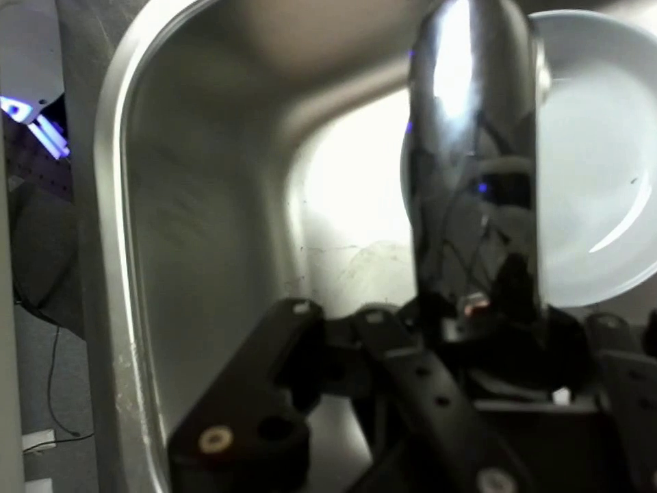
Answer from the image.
(1) Give me the range from the camera to the rectangular steel sink at x=206, y=192. A rough figure will do. Write numbers in words.
Solution: Forty centimetres
(2) between the spot at x=436, y=254 and the spot at x=303, y=69 which is further from camera
Solution: The spot at x=303, y=69
(3) How much more distant from the viewpoint is the spot at x=606, y=294 than the spot at x=337, y=339? A rough figure will do. Write numbers in words.
Solution: Eighteen centimetres
(4) What's the distance from my viewpoint to the spot at x=437, y=252? A rough figure will do. Write numbers in words.
Solution: Thirteen centimetres
(5) What is the distance between the rectangular steel sink at x=206, y=192 and the spot at x=606, y=294, measured point to point? A rough figure will do. Write numbers in words.
Solution: Thirty centimetres
